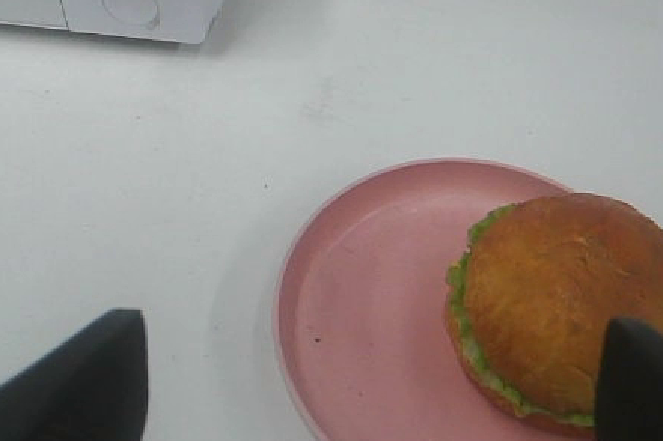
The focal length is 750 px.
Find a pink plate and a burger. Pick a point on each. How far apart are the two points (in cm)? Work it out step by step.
Pink plate: pixel (353, 351), depth ≈ 38.2 cm
Burger: pixel (570, 297), depth ≈ 30.5 cm
Difference across the image ≈ 9.9 cm
Depth difference = 38.2 - 30.5 = 7.7 cm
Straight-line distance = sqrt(difference across the image^2 + depth difference^2) = sqrt(9.9^2 + 7.7^2) = 12.5 cm
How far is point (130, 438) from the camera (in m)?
0.104
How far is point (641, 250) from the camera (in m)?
0.319
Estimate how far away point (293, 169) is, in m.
0.466
